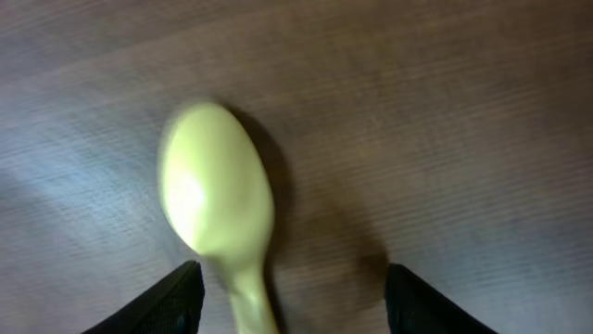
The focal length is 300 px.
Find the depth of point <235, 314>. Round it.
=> 10 centimetres from the camera.
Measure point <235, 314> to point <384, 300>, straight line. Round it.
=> Roughly 5 centimetres.
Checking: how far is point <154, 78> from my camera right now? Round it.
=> 10 centimetres, roughly.
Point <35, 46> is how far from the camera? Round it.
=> Point <35, 46> sits about 10 centimetres away.
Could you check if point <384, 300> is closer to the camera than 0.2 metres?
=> Yes
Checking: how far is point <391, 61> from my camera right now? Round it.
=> I'd say 9 centimetres.
